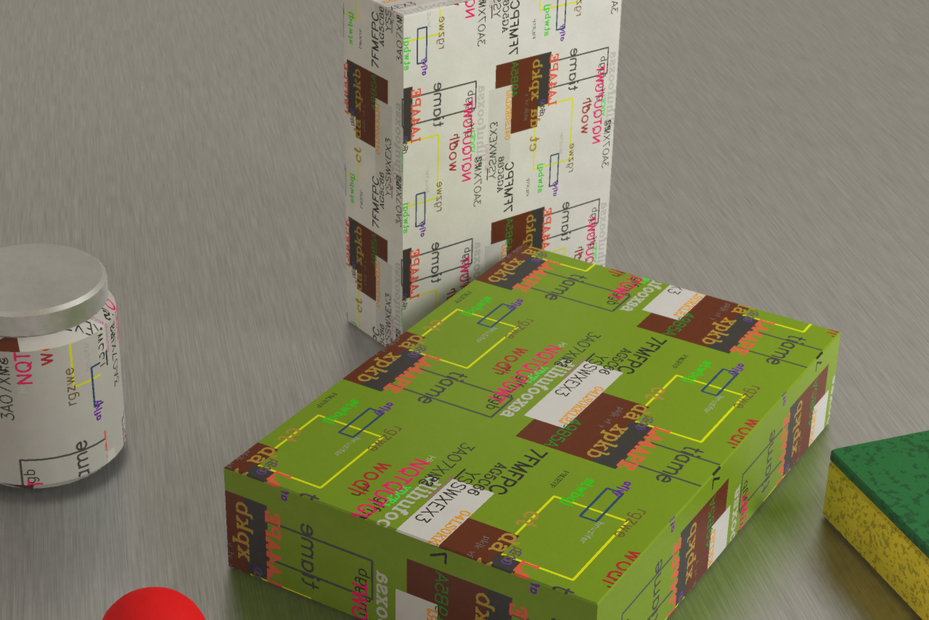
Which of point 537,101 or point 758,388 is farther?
point 537,101

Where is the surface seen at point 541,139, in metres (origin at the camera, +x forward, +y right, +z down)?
(1.100, 0.045, -0.101)

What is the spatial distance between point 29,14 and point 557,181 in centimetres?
69.5

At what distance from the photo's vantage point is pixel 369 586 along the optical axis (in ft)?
2.847

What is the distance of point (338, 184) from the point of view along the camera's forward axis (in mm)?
1323

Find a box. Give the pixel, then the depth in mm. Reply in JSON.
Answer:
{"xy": [535, 451], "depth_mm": 904}

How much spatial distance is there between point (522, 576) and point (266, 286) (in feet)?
1.371

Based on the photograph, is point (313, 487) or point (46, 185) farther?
point (46, 185)

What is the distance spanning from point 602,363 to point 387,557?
0.189 meters

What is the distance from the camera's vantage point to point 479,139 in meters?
1.070

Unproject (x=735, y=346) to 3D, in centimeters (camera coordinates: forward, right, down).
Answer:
(100.1, 14.6, 2.0)

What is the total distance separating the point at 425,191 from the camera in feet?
3.479

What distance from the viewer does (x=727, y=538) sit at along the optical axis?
936mm

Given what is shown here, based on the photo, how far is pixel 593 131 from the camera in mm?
1124

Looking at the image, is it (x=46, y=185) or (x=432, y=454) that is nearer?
(x=432, y=454)

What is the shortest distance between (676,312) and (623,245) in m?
0.215

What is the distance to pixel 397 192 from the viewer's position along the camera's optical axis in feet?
3.461

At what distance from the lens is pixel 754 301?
1.176 metres
